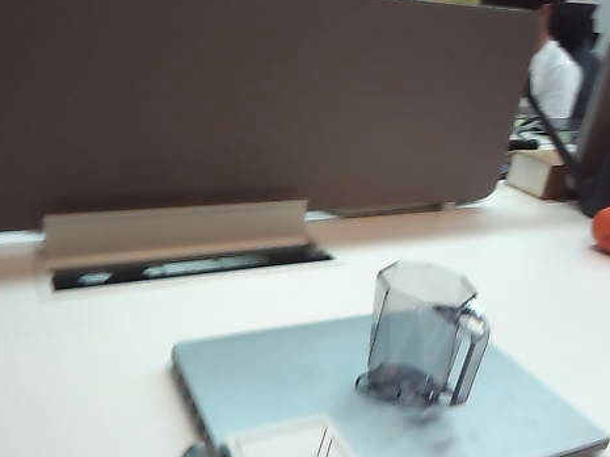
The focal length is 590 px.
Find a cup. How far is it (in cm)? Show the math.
Location: (429, 338)
Edges: (412, 406), (440, 267)
Apparent span = √((440 - 412)² + (406 - 267)²) = 142 px
Actual span ≈ 12.5 cm
Distance from the camera = focal length × actual span / apparent span = 590 × 12.5 / 142 = 51.9 cm
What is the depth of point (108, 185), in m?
0.773
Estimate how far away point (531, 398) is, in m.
0.544
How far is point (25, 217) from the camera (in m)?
0.748
